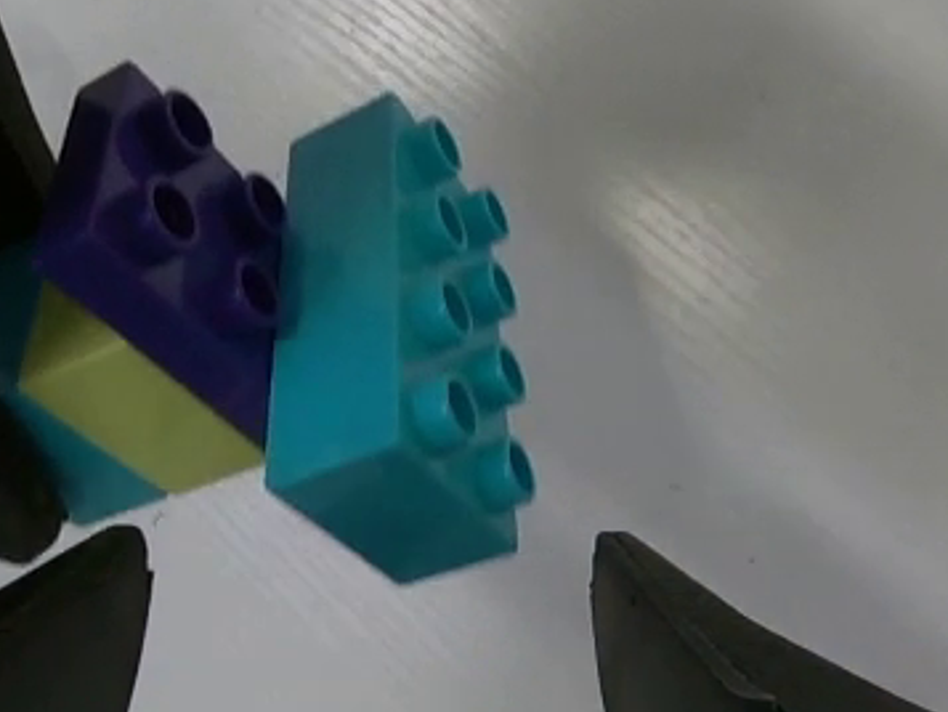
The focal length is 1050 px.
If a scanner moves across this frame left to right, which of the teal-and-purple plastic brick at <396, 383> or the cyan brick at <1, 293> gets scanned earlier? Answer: the cyan brick
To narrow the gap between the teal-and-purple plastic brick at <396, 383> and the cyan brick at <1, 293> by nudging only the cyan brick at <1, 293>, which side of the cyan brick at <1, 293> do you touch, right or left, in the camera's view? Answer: left
